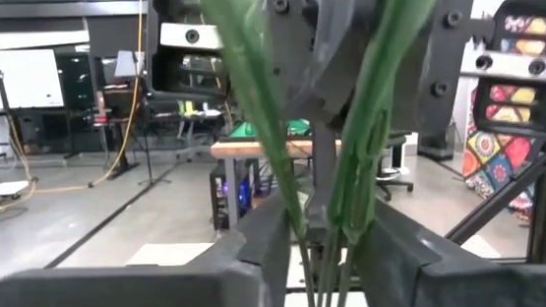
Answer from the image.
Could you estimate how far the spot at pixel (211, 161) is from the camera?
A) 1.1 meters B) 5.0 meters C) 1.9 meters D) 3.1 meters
B
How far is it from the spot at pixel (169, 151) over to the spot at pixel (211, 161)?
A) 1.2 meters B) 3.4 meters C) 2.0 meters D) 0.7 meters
D
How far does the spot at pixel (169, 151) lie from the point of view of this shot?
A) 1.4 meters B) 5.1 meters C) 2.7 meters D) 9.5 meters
B
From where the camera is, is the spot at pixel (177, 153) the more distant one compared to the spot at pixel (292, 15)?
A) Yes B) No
A
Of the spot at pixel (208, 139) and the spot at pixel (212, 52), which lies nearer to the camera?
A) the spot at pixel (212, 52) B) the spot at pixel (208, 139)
A
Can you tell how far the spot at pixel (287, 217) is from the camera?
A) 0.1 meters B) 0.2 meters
A
